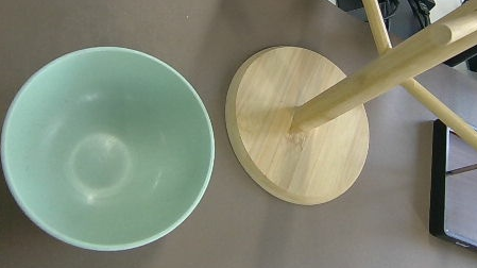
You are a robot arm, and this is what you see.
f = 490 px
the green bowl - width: 13.2 cm
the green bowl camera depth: 35.8 cm
